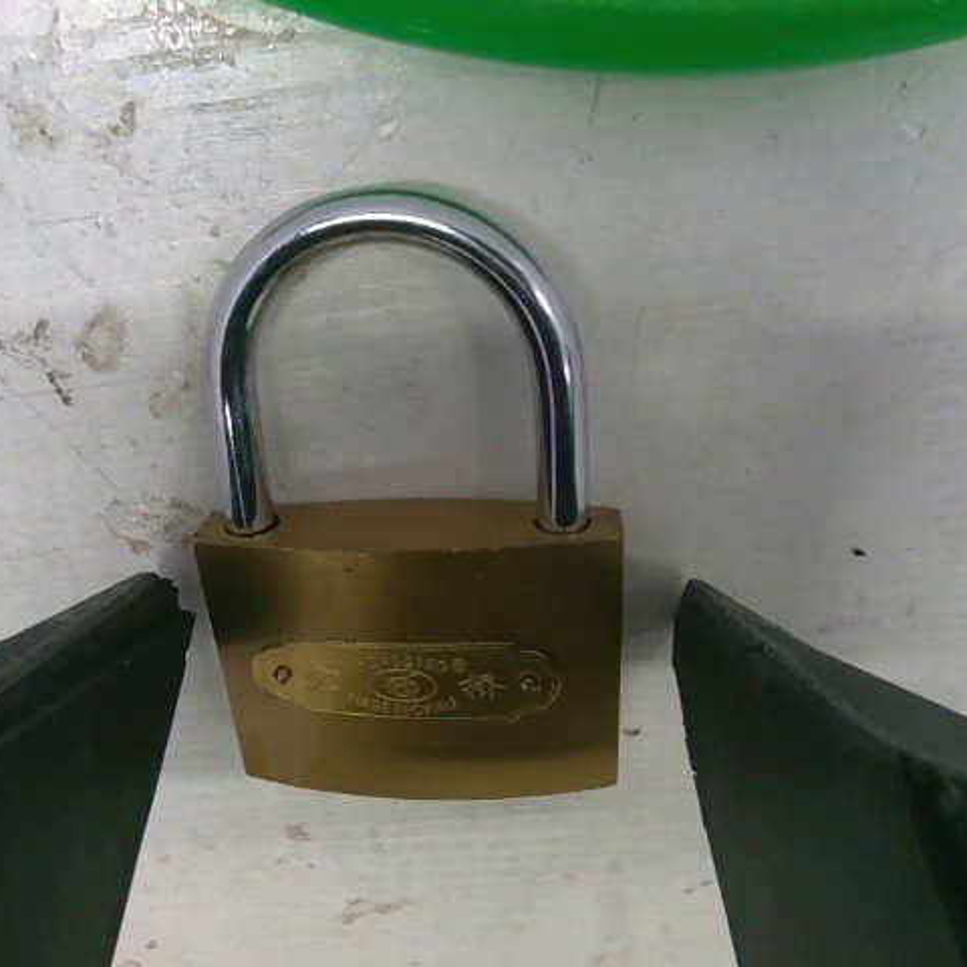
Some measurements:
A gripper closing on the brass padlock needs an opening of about 2.2 inches.
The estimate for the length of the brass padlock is 3.9 inches.
